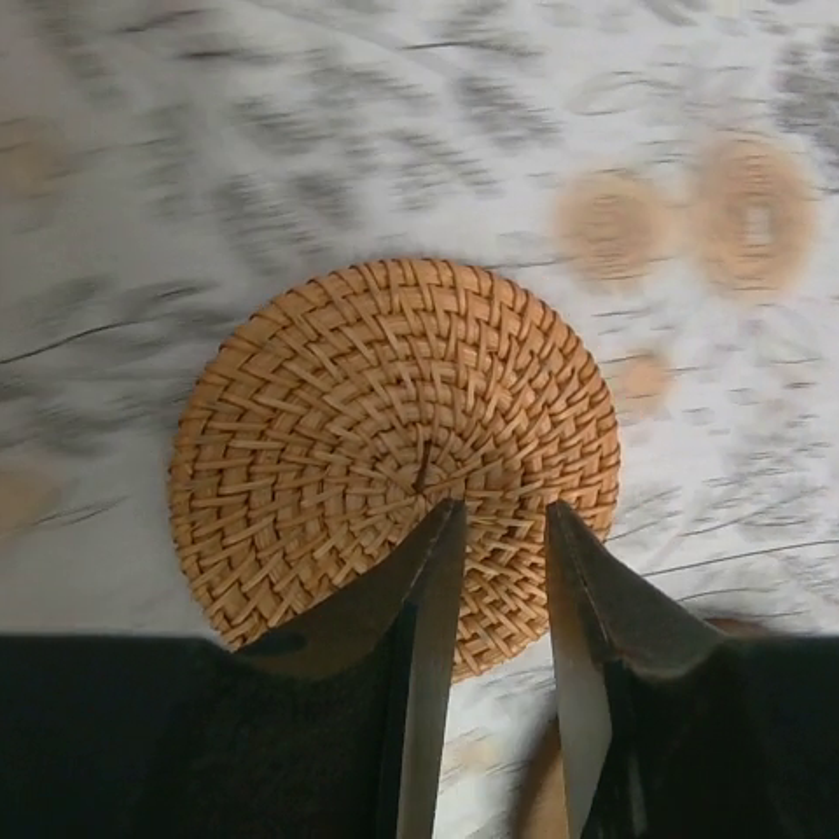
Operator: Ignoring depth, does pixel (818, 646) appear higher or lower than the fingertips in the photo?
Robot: Lower.
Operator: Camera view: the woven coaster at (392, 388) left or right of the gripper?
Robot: Left.
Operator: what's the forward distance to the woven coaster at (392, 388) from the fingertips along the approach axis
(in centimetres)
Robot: 1.3 centimetres.
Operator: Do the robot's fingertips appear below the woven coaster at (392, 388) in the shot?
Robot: Yes.
